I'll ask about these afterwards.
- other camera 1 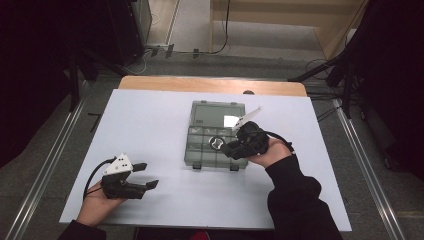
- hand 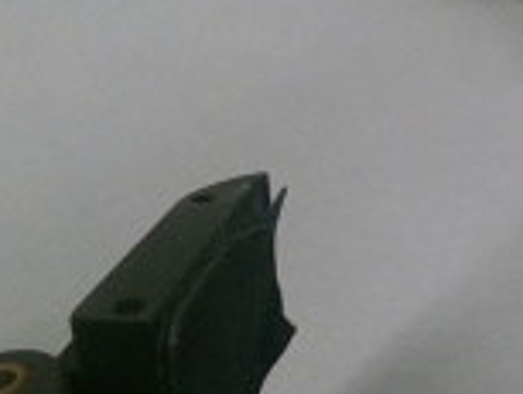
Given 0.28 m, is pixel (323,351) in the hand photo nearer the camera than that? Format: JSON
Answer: {"estimate": true}
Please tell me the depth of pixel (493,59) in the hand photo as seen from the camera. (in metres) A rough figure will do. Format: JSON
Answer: {"estimate_m": 0.18}
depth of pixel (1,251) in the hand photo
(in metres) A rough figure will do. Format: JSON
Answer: {"estimate_m": 0.17}
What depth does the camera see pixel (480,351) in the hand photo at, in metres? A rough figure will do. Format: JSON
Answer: {"estimate_m": 0.14}
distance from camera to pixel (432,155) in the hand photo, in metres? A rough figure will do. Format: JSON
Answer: {"estimate_m": 0.17}
